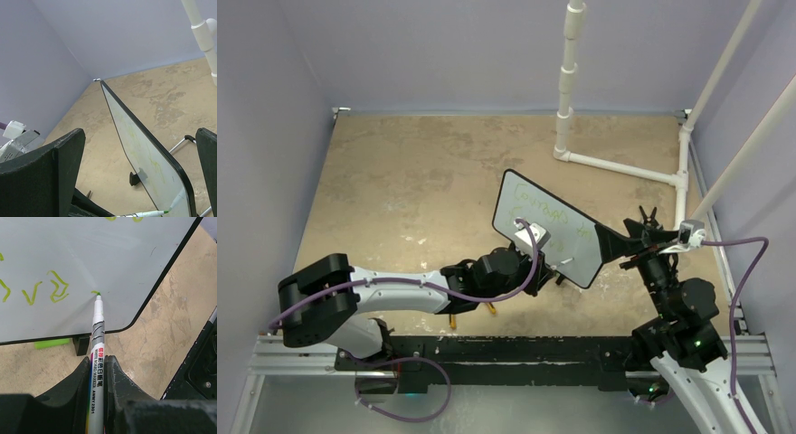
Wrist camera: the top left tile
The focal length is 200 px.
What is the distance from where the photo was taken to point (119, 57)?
90.4cm

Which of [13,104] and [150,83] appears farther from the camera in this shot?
[13,104]

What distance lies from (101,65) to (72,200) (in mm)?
810

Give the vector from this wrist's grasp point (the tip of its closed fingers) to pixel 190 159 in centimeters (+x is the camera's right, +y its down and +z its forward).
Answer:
(15.1, 8.0, 24.8)

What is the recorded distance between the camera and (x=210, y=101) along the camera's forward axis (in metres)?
0.471

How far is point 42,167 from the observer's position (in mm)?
91

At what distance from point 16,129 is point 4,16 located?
78.0 cm

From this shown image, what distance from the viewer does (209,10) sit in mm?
562

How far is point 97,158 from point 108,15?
54.3 centimetres

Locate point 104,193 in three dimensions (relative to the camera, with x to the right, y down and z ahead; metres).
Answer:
(-0.008, 0.203, 0.472)

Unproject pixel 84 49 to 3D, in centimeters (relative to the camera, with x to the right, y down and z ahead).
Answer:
(-11.1, -28.4, 99.0)

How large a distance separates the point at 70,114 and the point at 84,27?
391mm

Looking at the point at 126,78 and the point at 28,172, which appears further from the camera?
the point at 126,78

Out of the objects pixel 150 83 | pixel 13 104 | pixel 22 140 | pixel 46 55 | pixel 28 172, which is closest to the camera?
pixel 28 172

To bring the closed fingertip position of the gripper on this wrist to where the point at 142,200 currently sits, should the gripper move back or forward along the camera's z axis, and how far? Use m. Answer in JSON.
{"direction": "forward", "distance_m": 0.250}

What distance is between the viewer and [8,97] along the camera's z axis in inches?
33.24

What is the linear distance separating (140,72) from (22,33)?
0.520 m

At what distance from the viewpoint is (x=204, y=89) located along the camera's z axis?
1.699 feet

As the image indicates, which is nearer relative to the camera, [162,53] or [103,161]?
[103,161]

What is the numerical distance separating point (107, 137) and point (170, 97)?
0.770ft

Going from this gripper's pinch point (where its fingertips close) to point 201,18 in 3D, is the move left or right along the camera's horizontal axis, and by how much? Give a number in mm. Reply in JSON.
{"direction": "right", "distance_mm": 174}

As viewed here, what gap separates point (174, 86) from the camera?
615 mm

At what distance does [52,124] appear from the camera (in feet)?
3.136

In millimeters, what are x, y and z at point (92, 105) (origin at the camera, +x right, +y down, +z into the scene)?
(-66, -12, 874)

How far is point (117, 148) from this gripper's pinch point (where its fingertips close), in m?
0.427

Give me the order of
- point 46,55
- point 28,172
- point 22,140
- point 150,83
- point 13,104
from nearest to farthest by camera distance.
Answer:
point 28,172 < point 22,140 < point 150,83 < point 13,104 < point 46,55

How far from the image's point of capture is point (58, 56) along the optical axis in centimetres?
100.4
